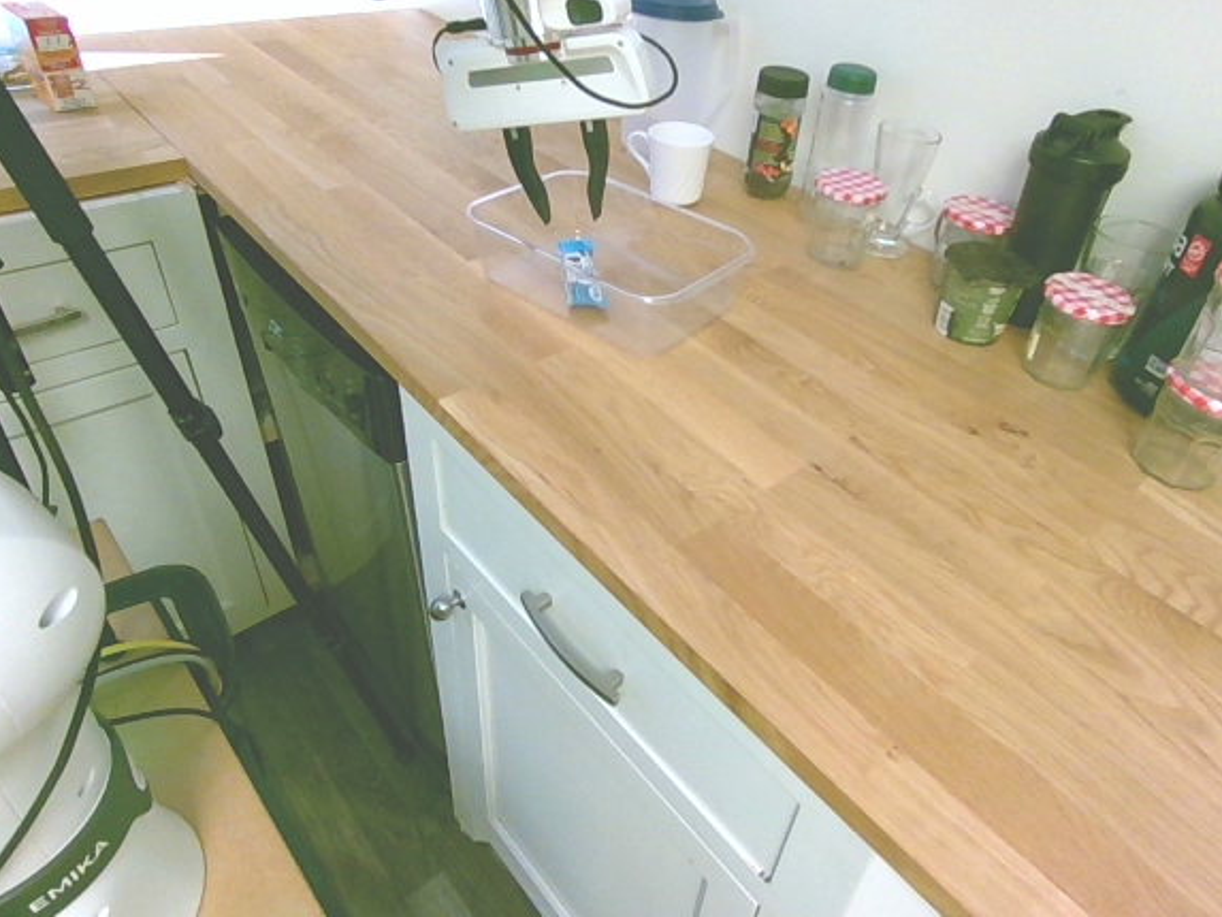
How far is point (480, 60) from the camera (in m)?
0.760
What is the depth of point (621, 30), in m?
0.718
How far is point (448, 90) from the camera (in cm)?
77.9
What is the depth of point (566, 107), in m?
0.767
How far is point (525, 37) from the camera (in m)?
0.731
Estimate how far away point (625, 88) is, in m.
0.747
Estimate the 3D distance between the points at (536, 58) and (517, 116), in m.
0.056
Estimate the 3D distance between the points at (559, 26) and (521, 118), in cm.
9.8
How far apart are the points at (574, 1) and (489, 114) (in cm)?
13.9
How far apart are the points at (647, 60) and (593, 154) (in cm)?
9.8
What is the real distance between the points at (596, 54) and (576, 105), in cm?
4.8
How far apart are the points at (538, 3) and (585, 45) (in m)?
0.052
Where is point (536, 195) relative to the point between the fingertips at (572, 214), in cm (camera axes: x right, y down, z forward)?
-3.4, -1.6, -1.5
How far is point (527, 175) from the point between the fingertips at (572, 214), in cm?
5.7
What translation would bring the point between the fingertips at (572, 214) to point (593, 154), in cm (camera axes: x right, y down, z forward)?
2.6, -4.6, -4.8
